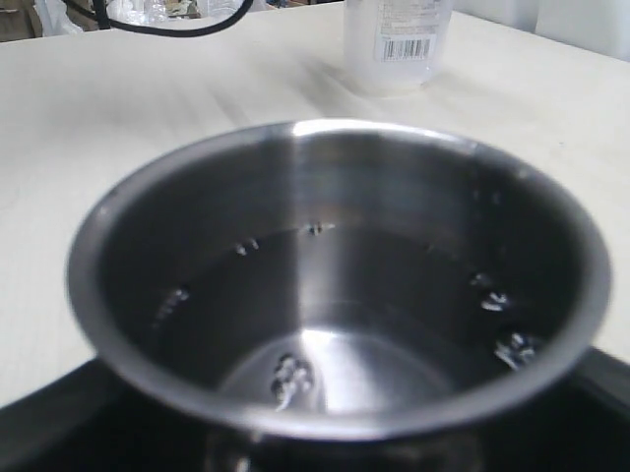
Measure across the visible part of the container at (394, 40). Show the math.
True size ≈ 6.8 cm
Opposite edges: (344, 46), (441, 46)
Apparent size = 441 - 344 = 97 px
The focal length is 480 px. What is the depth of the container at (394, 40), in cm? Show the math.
Depth = focal length × true size / apparent size = 480 × 6.8 / 97 = 33.6 cm
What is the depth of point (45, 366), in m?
0.154
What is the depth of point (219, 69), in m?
0.397
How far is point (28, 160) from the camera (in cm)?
26.9
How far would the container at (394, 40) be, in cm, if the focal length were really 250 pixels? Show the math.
Depth = focal length × true size / apparent size = 250 × 6.8 / 97 = 17.5 cm
